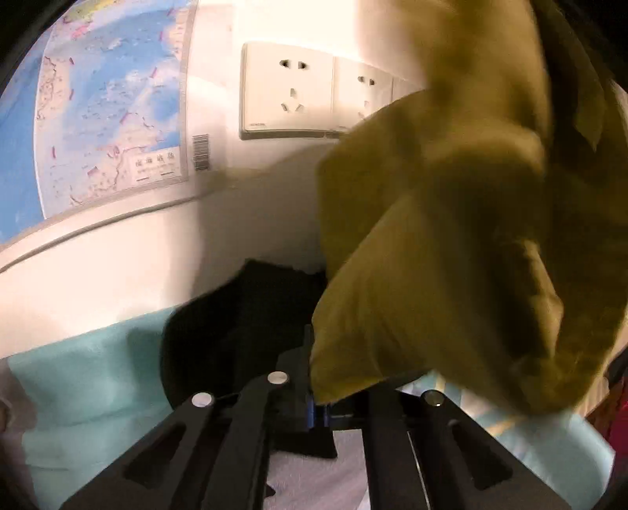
Looking at the surface at (x=123, y=276) and the surface at (x=164, y=155), the one further back is the surface at (x=123, y=276).
In camera coordinates, the surface at (x=349, y=80) has a depth of 189 mm.
The depth of the surface at (x=123, y=305) is 182 mm.
The camera is separated from the surface at (x=231, y=197) by 200 mm.
Comparing the surface at (x=196, y=95) with the surface at (x=296, y=88), the object at greater depth is the surface at (x=296, y=88).
The distance from the surface at (x=296, y=88) to the surface at (x=123, y=276) is 232 mm.
